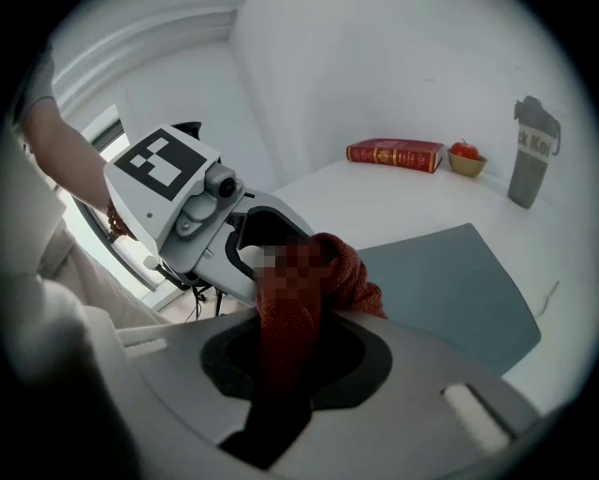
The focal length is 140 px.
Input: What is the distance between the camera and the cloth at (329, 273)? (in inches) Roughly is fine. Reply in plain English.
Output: The cloth at (329, 273) sits about 4 inches away.
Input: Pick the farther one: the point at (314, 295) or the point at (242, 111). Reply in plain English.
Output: Farther: the point at (242, 111)
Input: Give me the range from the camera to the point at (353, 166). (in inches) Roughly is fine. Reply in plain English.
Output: About 16 inches from the camera.
